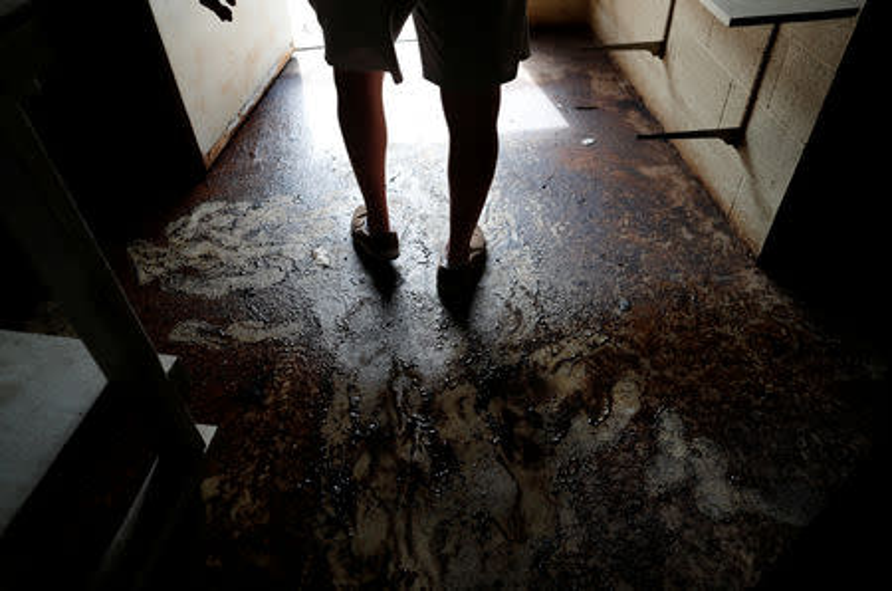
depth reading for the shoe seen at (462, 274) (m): 1.69
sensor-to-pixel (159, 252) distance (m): 1.78
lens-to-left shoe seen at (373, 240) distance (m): 1.75
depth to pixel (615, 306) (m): 1.64
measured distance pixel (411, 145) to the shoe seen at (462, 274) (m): 0.62
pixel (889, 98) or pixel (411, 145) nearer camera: pixel (889, 98)
